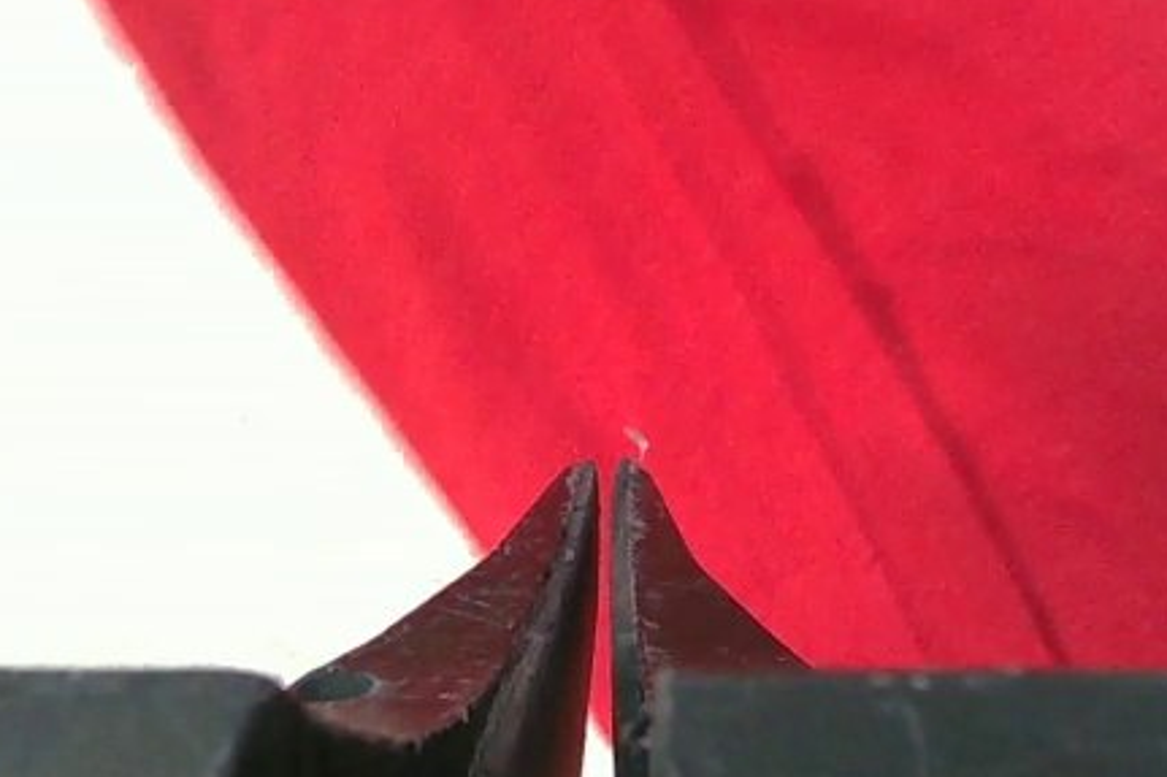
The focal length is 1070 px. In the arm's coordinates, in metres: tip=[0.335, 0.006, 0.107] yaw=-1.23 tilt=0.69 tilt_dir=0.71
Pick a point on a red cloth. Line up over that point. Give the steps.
Red cloth: at (940, 123)
Spot straight below the gripper: (735, 354)
Error right in the image ≈ 0.040 m
Error up in the image ≈ 0.049 m
Image right, in the arm's axes = (cos(yaw), sin(yaw)) = (cos(-1.23), sin(-1.23)) = (0.334, -0.942)
Image up, in the arm's axes = (-sin(yaw), cos(yaw)) = (0.942, 0.334)
Move = error right × image right + error up × image up = 0.040 × (0.334, -0.942) + 0.049 × (0.942, 0.334) = (0.060, -0.021) m
Goal = tip + move = (0.335, 0.006) + (0.060, -0.021) = (0.395, -0.015) m
Distance to move = √(0.060² + (-0.021)²) = 0.064 m
Lined up to begin with (within 0.02 m)? 0.064 ≥ 0.02, so no
